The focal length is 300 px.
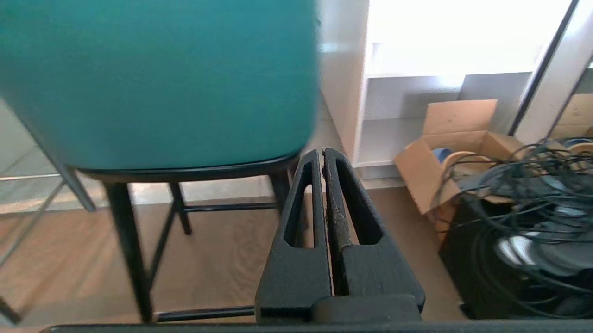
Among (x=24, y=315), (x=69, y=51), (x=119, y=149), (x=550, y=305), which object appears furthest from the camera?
(x=24, y=315)

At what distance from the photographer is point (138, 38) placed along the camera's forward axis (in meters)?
0.261

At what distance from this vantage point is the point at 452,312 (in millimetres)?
794

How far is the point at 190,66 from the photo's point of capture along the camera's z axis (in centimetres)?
28.4

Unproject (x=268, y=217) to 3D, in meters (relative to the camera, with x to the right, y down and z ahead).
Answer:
(-0.106, 0.177, 1.060)

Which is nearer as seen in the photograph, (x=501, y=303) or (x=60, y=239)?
(x=501, y=303)

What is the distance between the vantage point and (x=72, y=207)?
1.118m

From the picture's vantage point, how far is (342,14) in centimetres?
108.3

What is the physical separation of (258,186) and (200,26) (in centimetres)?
97.1

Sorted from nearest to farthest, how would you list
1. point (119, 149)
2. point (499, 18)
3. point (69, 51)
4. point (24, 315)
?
point (69, 51), point (119, 149), point (24, 315), point (499, 18)

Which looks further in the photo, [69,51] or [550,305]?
[550,305]

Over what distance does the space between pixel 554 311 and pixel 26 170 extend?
1.864 metres

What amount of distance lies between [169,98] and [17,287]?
3.220ft

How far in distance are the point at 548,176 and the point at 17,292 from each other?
1449 millimetres

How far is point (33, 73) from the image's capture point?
0.284 meters

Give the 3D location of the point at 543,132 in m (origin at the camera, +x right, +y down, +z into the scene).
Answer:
(0.775, -0.112, 0.935)

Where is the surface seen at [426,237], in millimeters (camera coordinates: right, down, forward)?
(426, 231, 991)

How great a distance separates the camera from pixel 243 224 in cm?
104.4

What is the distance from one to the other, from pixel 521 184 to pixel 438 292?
1.224 feet

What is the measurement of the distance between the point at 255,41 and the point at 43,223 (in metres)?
1.210

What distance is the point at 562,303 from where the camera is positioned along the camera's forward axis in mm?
575

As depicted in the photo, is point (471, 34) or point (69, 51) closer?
point (69, 51)

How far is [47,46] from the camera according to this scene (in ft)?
0.867
